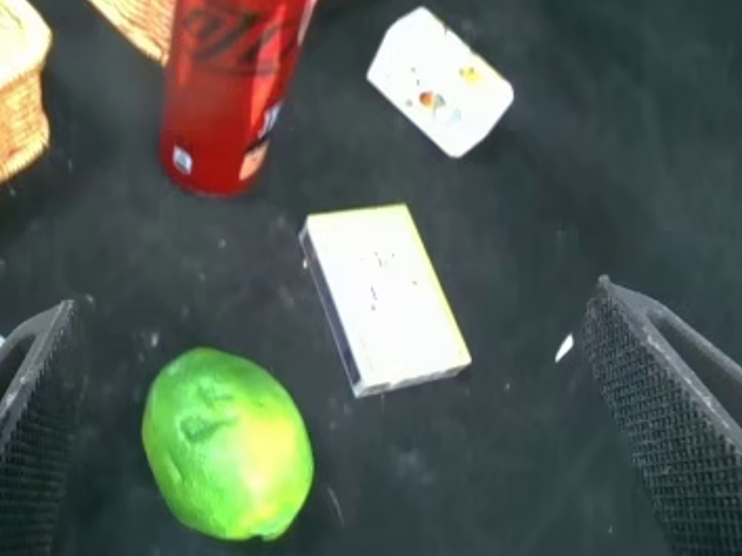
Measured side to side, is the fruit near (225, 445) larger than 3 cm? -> yep
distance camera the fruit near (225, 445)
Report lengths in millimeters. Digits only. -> 253
